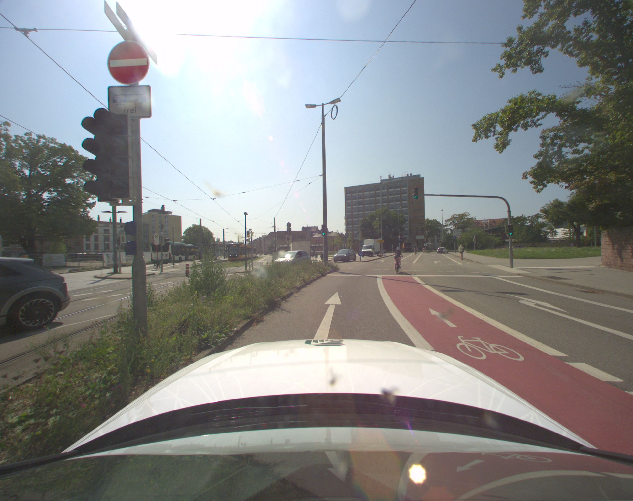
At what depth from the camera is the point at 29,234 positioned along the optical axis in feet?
120

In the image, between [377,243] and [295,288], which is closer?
[295,288]

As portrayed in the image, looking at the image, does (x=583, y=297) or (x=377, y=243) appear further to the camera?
(x=377, y=243)

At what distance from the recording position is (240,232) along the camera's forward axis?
22.3 metres

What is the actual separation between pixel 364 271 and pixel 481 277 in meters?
6.36

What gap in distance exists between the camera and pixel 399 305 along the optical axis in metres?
6.37

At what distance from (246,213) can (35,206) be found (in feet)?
121

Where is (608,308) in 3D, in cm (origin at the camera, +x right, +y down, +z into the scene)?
(725, 147, 597)

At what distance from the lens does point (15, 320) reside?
15.8 feet

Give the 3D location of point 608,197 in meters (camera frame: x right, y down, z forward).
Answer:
(14.85, -2.62, 12.22)

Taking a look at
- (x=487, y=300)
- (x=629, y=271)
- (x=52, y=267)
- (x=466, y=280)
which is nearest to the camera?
(x=52, y=267)

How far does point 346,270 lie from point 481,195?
11.4m

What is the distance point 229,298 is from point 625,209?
65.8 feet

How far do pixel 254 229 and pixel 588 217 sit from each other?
23754 mm

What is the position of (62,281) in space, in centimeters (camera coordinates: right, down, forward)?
(-598, 73, 549)

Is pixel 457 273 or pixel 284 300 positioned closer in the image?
pixel 284 300

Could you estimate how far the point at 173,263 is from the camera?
28689mm

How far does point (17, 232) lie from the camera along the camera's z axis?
33443 mm

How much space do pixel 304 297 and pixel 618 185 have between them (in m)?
17.4

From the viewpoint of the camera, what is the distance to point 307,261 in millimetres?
14528

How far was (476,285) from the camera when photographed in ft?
32.0

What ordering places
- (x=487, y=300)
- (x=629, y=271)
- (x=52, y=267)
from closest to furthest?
(x=52, y=267) < (x=487, y=300) < (x=629, y=271)

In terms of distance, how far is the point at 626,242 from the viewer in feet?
41.3
